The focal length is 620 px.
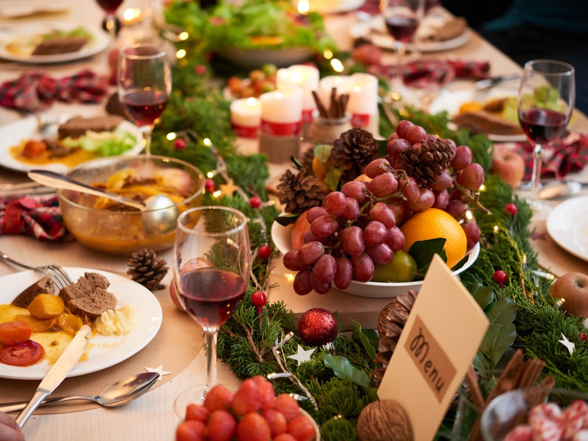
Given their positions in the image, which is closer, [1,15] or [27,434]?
[27,434]

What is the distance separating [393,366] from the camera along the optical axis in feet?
2.54

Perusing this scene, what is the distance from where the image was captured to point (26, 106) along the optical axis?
1857 mm

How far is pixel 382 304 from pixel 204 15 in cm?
165

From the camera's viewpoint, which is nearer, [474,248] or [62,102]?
[474,248]

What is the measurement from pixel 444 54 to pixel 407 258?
1604mm

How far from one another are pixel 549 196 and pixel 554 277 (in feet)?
1.22

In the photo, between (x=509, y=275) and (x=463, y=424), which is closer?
(x=463, y=424)

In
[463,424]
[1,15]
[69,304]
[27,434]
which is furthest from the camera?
[1,15]

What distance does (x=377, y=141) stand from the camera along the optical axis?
116cm

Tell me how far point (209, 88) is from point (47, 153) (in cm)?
61

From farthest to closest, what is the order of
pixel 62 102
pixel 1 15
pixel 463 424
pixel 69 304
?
pixel 1 15
pixel 62 102
pixel 69 304
pixel 463 424

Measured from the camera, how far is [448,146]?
1010 millimetres

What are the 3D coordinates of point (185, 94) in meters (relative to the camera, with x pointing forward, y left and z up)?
(2.01, 0.35, 0.41)

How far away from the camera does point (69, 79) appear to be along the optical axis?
2041 mm

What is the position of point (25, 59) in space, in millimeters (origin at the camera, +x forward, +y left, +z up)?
(2195, 948, 569)

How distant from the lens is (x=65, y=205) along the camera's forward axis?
117 centimetres

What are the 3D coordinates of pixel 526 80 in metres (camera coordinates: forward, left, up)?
(1.33, -0.49, 0.30)

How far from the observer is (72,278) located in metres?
1.06

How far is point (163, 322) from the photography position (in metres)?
1.02

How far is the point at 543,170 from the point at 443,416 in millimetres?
1065

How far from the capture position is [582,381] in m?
0.83

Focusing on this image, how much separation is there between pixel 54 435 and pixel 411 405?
17.6 inches
